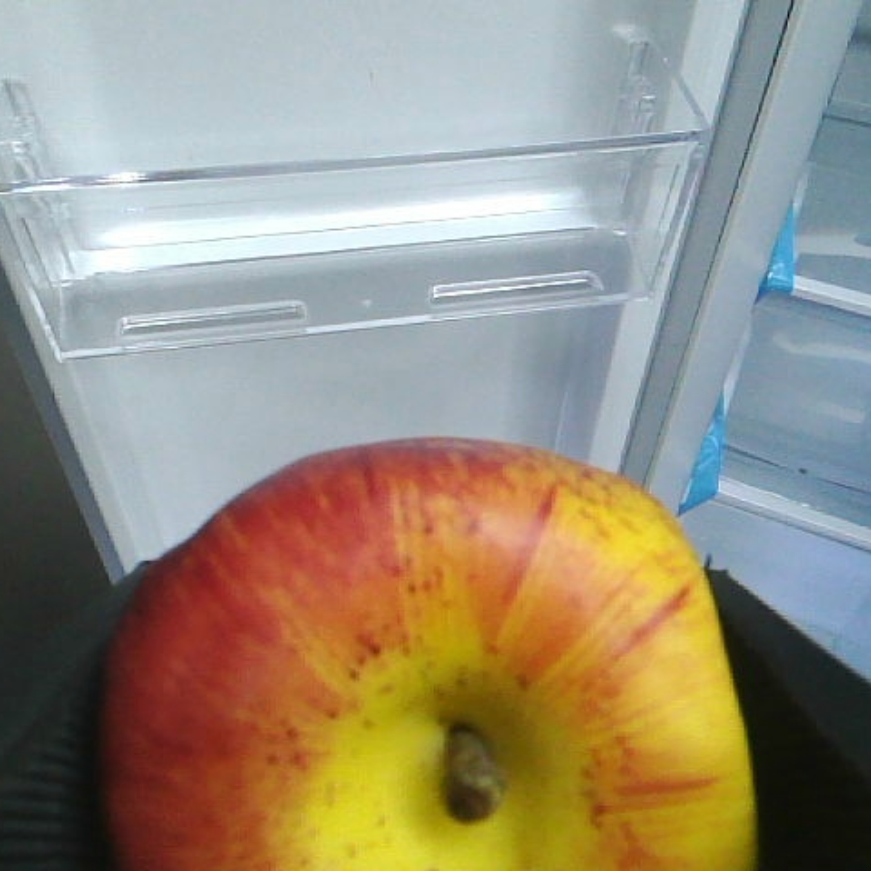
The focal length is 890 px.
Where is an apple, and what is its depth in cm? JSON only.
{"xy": [432, 654], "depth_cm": 8.6}
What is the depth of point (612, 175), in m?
0.441
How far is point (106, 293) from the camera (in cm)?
40.5
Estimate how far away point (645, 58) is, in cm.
40.8
